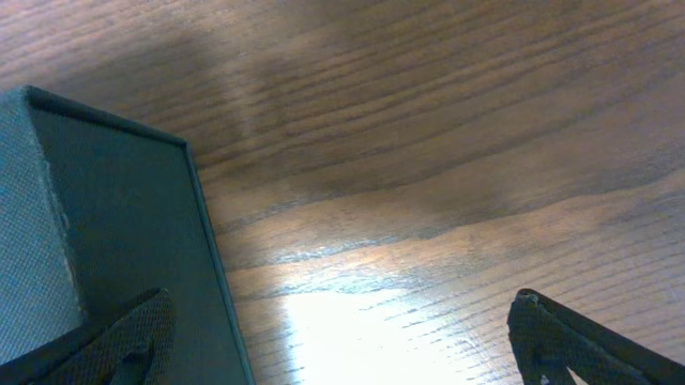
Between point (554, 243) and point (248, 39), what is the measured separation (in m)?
0.170

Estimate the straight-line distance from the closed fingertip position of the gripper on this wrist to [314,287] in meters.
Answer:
0.068

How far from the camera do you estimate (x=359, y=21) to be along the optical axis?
0.162 metres

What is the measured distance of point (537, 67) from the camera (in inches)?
6.16

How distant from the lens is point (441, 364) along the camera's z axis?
0.513 ft

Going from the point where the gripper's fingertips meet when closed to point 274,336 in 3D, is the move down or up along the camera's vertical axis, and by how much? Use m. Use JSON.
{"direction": "down", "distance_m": 0.033}

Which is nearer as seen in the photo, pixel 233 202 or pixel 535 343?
pixel 535 343

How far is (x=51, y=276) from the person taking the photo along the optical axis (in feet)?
0.282

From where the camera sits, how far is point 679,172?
0.498 feet

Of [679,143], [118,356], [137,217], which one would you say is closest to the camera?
[118,356]

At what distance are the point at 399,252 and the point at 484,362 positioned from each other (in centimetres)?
6.2

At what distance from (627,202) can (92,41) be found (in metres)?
0.263

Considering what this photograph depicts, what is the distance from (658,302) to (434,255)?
99 mm

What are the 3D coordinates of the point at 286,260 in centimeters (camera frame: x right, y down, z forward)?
(-2.5, 3.2, 16.2)

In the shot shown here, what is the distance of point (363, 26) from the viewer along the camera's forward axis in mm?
162

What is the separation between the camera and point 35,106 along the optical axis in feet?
0.303

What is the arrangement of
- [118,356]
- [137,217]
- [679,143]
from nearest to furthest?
1. [118,356]
2. [137,217]
3. [679,143]

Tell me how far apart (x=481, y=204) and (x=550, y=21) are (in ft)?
0.293

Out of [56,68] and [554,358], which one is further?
[56,68]

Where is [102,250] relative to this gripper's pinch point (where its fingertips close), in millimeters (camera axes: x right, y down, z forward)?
(-68, -18, 4)

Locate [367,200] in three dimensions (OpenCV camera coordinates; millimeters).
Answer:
(13, 4, 160)

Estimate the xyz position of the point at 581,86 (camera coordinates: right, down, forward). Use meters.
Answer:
(0.109, -0.047, 0.155)

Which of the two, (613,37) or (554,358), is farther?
(613,37)

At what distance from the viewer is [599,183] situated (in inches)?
6.05

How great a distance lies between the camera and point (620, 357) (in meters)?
0.060

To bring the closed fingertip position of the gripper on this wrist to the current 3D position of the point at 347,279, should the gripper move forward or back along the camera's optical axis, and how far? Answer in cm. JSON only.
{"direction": "forward", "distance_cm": 6.5}

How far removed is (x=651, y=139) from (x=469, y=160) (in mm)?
80
